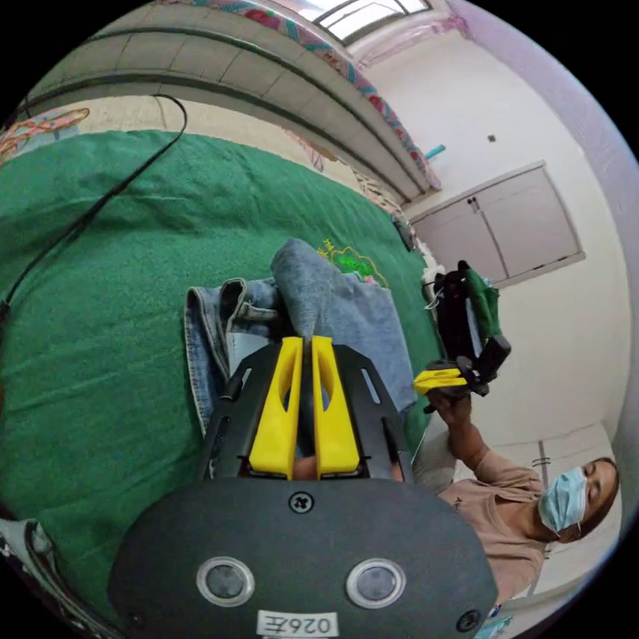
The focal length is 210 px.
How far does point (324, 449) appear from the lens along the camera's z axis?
0.062 m

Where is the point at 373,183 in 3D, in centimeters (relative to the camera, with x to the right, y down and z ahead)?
(27.0, -68.0, 92.7)

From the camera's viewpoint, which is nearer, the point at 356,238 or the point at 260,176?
the point at 260,176

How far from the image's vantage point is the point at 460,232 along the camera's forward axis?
2.094 metres

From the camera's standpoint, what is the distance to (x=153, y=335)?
0.529 ft

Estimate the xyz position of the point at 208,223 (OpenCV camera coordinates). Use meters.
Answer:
(-0.145, -0.131, 0.244)

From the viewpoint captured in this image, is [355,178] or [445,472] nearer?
[445,472]

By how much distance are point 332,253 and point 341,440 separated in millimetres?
402

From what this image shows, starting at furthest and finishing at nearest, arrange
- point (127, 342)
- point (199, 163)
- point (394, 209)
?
point (394, 209) > point (199, 163) > point (127, 342)

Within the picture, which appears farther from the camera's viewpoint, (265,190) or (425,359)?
(425,359)

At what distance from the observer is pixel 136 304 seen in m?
0.157

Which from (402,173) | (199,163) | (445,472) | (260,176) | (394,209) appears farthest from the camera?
(402,173)

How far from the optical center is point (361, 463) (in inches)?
2.38

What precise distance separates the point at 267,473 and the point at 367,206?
2.523 ft

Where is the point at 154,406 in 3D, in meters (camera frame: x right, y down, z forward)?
(-0.146, 0.074, 0.141)

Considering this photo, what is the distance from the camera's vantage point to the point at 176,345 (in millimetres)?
175

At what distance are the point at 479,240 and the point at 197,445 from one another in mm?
2886

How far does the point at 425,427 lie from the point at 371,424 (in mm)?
653

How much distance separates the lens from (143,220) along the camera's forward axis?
0.586ft

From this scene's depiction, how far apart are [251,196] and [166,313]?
0.231 meters

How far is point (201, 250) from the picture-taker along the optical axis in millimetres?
228

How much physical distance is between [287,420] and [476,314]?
37.14 inches

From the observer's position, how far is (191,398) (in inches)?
6.63
